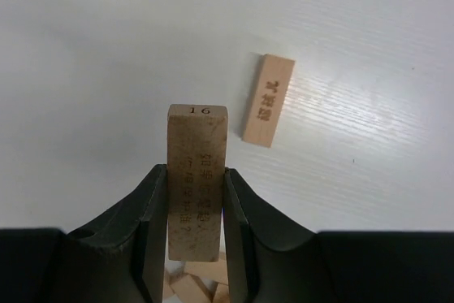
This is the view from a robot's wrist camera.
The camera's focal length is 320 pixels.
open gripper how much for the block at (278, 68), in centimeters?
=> approx. 2.5 centimeters
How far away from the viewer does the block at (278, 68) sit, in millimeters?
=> approx. 260 millimeters
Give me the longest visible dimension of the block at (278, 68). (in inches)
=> approx. 2.9 inches
